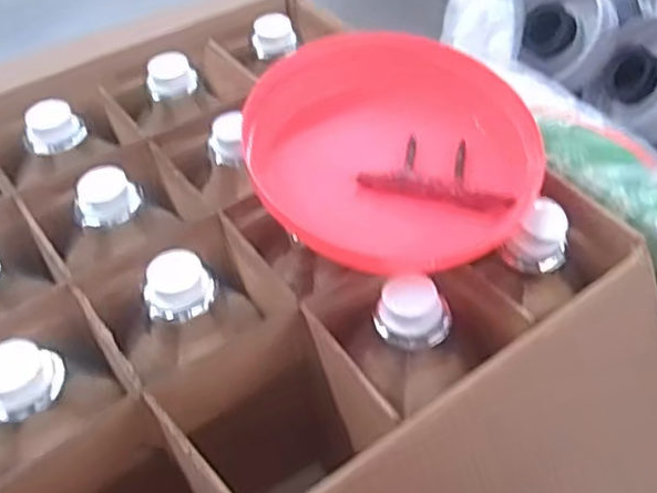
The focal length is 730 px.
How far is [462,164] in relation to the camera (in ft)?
1.949

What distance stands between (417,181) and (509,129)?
0.306 feet

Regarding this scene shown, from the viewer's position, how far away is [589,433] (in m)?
0.563

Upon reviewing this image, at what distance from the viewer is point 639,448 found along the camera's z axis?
0.592m

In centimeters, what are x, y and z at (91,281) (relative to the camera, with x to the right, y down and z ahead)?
(-17.9, 2.6, 57.4)

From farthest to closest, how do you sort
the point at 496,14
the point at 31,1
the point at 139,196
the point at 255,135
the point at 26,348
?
the point at 31,1
the point at 496,14
the point at 139,196
the point at 255,135
the point at 26,348

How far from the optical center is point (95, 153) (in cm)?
69.4

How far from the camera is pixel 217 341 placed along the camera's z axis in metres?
0.569

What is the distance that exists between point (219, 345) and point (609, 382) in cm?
30.3

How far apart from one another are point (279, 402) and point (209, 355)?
7.7cm

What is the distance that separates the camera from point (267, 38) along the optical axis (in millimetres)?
754

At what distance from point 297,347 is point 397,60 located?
251mm

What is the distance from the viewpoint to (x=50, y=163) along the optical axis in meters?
0.684

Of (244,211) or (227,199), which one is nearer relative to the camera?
(244,211)

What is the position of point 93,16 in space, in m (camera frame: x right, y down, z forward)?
(-0.613, -0.604, 1.932)

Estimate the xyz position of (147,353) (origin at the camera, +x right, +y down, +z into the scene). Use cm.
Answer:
(-13.4, 8.0, 56.8)

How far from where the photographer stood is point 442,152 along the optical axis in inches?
23.60

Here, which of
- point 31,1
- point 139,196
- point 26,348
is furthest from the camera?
point 31,1

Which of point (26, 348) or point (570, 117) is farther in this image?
point (570, 117)

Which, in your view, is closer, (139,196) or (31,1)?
(139,196)

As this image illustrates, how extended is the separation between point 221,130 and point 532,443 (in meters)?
0.366

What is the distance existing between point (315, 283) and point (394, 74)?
0.186m

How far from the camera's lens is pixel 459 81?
24.07 inches
